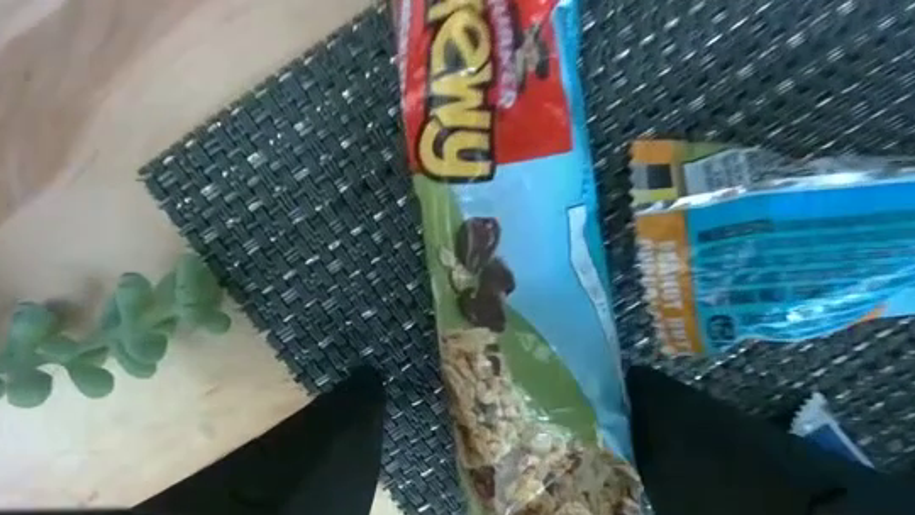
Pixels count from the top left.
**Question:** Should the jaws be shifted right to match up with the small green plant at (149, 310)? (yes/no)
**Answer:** no

